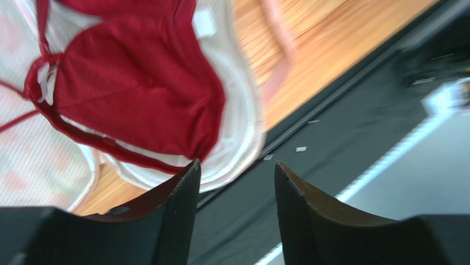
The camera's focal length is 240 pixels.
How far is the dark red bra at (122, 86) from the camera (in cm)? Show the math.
Physical span: about 18.1 cm
Edges: (24, 86), (222, 86)
Apparent span = 222 - 24 = 198 px
Depth = focal length * physical span / apparent span = 240 * 18.1 / 198 = 21.9 cm
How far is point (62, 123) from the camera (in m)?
0.225
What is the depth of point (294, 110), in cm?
28.8
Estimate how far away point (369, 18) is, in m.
0.280
